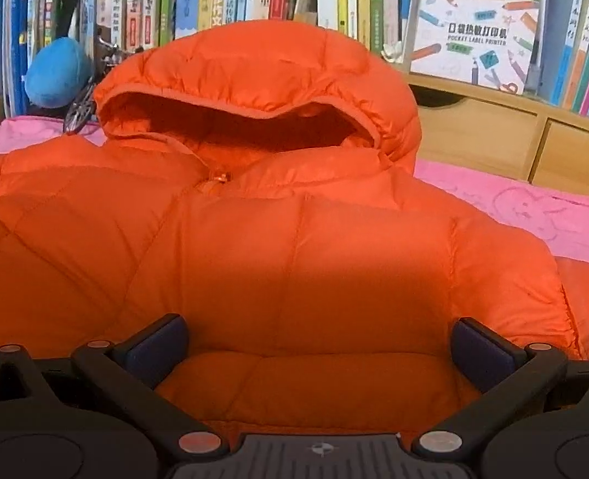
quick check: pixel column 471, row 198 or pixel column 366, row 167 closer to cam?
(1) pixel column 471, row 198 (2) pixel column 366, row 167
(2)
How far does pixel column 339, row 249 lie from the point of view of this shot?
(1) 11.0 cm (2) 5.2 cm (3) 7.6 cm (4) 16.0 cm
(4)
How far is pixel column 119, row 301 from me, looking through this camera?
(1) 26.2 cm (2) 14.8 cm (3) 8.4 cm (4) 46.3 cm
(2)
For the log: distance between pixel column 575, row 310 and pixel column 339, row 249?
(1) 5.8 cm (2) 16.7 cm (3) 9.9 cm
(3)
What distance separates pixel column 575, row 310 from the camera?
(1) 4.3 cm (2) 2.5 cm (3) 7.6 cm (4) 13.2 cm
(4)
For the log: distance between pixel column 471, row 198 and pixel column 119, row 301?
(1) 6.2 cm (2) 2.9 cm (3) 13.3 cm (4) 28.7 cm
(4)
